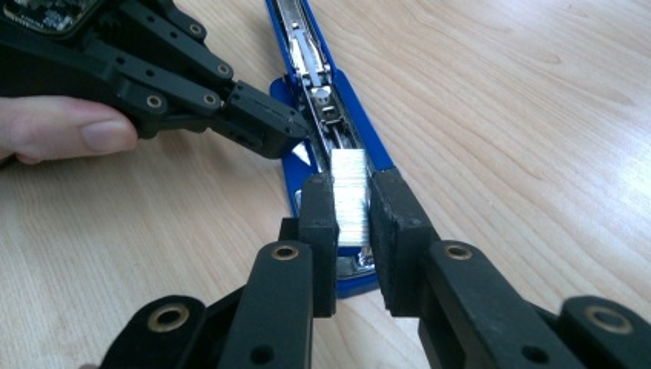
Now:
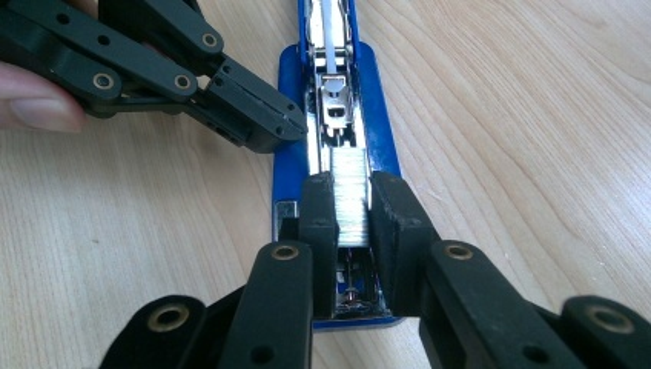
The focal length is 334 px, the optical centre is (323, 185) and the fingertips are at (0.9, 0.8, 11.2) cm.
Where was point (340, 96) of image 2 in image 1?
[328, 100]
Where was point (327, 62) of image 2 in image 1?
[312, 80]
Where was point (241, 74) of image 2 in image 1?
[251, 91]
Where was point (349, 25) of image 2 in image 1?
[322, 51]
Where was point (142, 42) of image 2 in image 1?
[175, 73]
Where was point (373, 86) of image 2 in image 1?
[351, 98]
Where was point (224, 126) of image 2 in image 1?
[244, 133]
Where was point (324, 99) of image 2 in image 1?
[316, 105]
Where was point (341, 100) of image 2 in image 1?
[330, 103]
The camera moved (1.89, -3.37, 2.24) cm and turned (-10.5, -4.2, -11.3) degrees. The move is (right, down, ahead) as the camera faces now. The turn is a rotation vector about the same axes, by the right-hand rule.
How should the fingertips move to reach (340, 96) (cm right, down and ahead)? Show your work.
In image 1: (328, 100)
Lens distortion: small
With the camera's turn undone = (328, 100) rotated by (10.5, 4.2, 11.3) degrees = (378, 36)
Disparity in y = 36 - 96 = -60 px
Pixels from centre = 36 - 185 = -149 px
Depth = (focal length * move down - pixels from centre * move ahead) / disparity = (334 * (-3.37) - (-149) * 2.24) / (-60) = (-1125.58 - (-333.76)) / (-60) = -791.82 / (-60) = 13.2 cm
Right of the camera = (x - centre x) * depth / focal length = (340 - 323) * 13.2 / 334 = 0.7 cm
Down from the camera = (y - centre y) * depth / focal length = (96 - 185) * 13.2 / 334 = -3.5 cm
From the fingertips = (right, down, depth) - fingertips = (0.7, -3.5, 13.2) - (0.9, 0.8, 11.2) = (-0.2, -4.3, 2.0) cm
Is that point where the fingertips would close? no
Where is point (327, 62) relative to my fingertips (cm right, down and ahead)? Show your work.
In image 1: (312, 80)
Lens distortion: small
With the camera's turn undone = (312, 80) rotated by (10.5, 4.2, 11.3) degrees = (365, 10)
Disparity in y = 10 - 62 = -52 px
Pixels from centre = 10 - 185 = -175 px
Depth = (focal length * move down - pixels from centre * move ahead) / disparity = (334 * (-3.37) - (-175) * 2.24) / (-52) = (-1125.58 - (-392)) / (-52) = -733.58 / (-52) = 14.1 cm
Right of the camera = (x - centre x) * depth / focal length = (327 - 323) * 14.1 / 334 = 0.2 cm
Down from the camera = (y - centre y) * depth / focal length = (62 - 185) * 14.1 / 334 = -5.2 cm
From the fingertips = (right, down, depth) - fingertips = (0.2, -5.2, 14.1) - (0.9, 0.8, 11.2) = (-0.7, -6.0, 2.9) cm
Is that point where the fingertips would close? no
